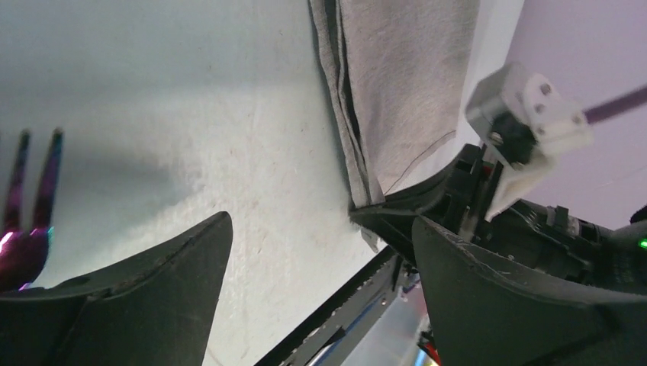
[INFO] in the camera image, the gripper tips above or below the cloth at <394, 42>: Below
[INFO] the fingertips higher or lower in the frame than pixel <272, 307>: Higher
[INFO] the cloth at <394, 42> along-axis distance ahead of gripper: 17.1 centimeters
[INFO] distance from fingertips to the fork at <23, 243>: 10.7 centimeters
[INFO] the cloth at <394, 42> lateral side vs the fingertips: Right
